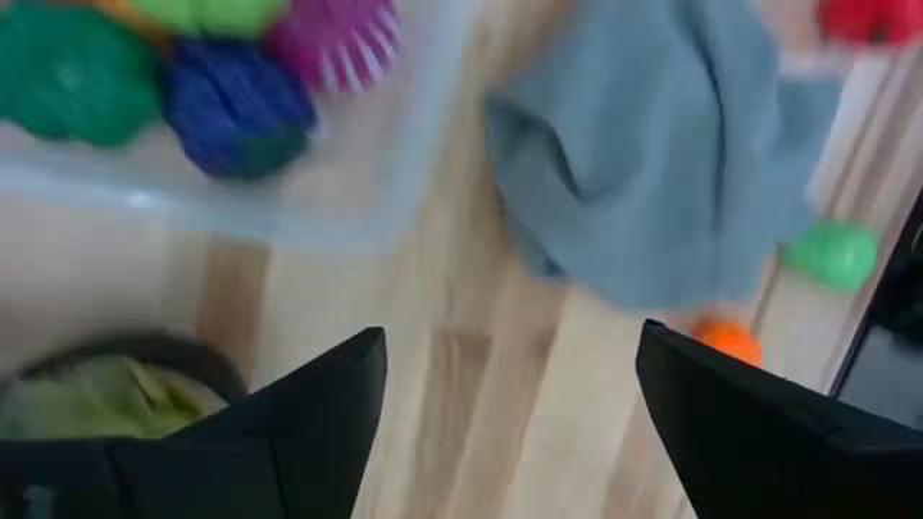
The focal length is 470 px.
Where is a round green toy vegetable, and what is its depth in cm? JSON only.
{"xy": [834, 253], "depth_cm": 31.9}
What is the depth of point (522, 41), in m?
0.237
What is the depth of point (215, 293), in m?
0.219
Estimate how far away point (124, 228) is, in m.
0.199
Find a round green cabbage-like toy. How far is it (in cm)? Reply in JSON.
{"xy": [217, 22], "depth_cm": 14.3}
